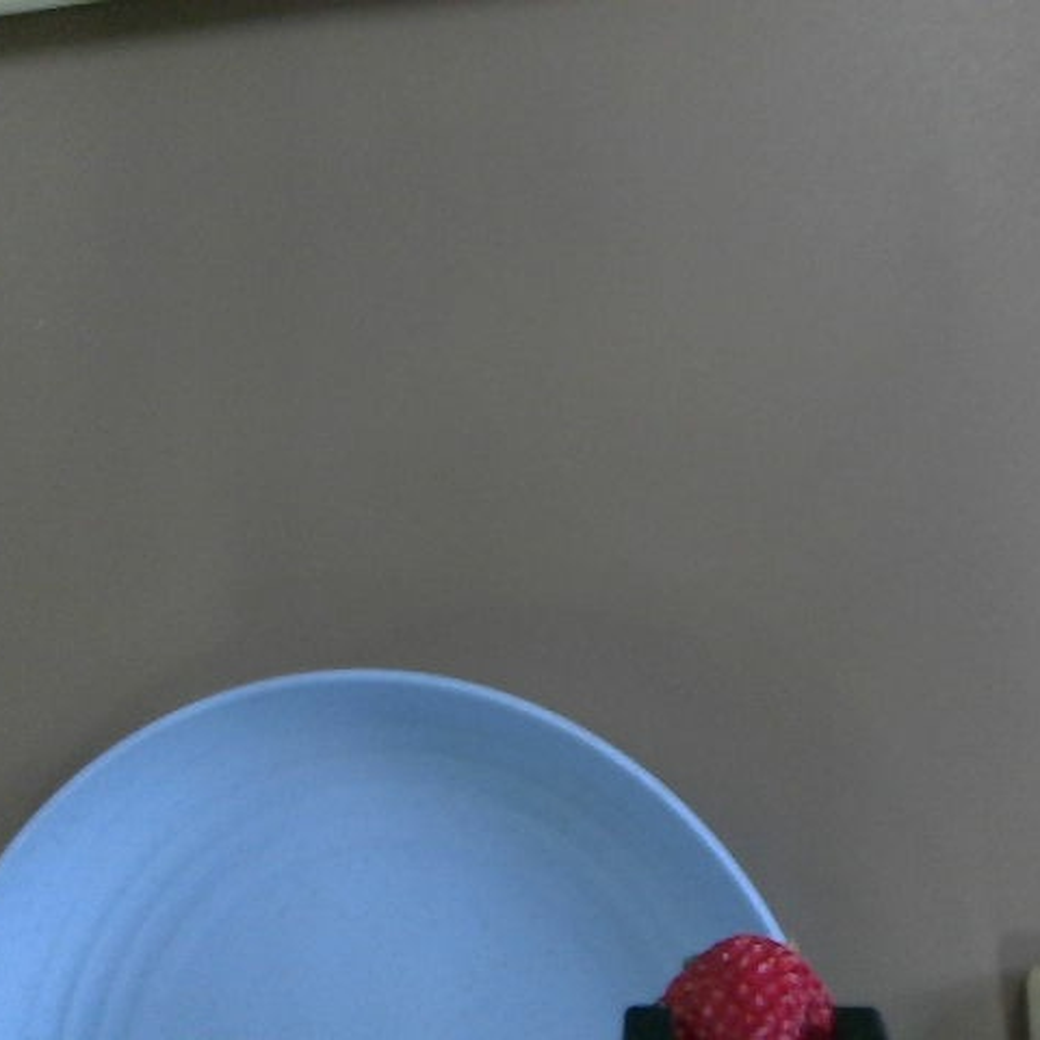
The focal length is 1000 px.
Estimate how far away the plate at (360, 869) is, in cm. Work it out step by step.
Physical size ≈ 17.7 cm
Edge pixels: (3, 855), (731, 855)
Size in the image = 731 - 3 = 728 px
Depth = focal length · physical size / size in the image = 1000 · 17.7 / 728 = 24.3 cm
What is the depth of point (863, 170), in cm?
27.4
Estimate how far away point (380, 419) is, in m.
0.281
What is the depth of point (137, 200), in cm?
29.9
